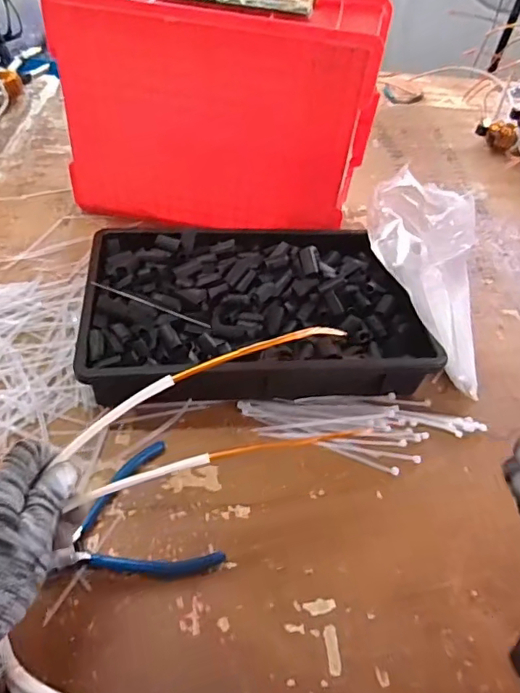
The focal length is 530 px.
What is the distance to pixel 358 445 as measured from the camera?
532 millimetres

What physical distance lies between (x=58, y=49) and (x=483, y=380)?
62.6 cm

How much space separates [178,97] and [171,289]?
250 millimetres

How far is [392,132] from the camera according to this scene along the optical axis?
1119 millimetres

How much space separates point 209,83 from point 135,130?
12.1 centimetres

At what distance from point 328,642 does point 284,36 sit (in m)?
0.581

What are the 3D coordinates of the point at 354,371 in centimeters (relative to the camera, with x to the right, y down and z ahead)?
(9.6, 2.5, 54.9)

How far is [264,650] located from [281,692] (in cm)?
2.8

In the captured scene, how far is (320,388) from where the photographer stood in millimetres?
563

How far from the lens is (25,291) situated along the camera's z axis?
2.080 feet

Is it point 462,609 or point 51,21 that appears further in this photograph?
point 51,21

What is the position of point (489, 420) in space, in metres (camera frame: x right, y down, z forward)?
(0.240, 0.077, 0.567)

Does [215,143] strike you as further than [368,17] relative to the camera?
Yes

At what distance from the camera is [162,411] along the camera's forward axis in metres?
0.531

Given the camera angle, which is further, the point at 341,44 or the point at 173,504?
the point at 341,44

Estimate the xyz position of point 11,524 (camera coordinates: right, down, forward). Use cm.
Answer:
(-14.4, 10.3, 30.4)

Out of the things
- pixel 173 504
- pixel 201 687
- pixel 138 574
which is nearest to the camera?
pixel 201 687

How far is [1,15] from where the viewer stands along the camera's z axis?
1.289m

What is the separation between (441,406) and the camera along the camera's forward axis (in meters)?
0.586

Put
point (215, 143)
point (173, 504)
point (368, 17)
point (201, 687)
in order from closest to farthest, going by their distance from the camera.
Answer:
point (201, 687) < point (173, 504) < point (368, 17) < point (215, 143)

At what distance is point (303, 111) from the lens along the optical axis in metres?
0.628

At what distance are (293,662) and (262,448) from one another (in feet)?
0.601

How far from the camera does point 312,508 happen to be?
0.482 metres
